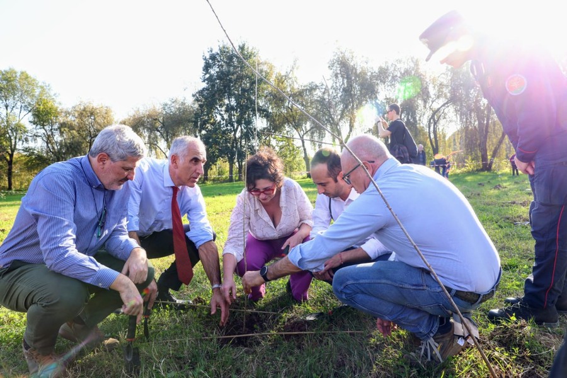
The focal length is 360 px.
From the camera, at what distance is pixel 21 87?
118 feet

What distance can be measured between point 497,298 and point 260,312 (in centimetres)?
214

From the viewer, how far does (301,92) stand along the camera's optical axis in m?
32.1

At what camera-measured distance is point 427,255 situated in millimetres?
2227

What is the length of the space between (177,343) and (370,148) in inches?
80.4

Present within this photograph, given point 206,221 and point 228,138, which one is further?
point 228,138

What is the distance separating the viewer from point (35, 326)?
7.39ft

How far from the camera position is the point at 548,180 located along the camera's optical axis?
2555 mm

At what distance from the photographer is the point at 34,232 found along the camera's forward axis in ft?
7.79

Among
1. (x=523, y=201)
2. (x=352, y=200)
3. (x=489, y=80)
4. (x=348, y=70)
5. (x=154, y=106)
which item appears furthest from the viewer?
(x=154, y=106)

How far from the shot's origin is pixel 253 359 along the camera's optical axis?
2.54 m

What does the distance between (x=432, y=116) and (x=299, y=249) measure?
29.0 meters

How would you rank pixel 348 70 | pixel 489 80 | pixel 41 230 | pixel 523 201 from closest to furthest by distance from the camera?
1. pixel 41 230
2. pixel 489 80
3. pixel 523 201
4. pixel 348 70

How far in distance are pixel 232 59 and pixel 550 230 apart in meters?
29.7

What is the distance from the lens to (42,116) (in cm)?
3512

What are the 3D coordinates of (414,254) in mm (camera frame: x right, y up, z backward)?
(833, -415, -2266)

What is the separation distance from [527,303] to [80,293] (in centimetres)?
327

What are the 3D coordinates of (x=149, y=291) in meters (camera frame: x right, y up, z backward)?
(-1.06, -0.81, -2.82)

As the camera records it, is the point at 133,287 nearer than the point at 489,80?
Yes

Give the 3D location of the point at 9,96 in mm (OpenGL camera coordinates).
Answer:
(-27176, 9163, -35312)

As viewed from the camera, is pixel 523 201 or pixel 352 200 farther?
pixel 523 201

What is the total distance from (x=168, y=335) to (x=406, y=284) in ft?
6.18

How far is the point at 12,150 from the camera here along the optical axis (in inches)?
1304
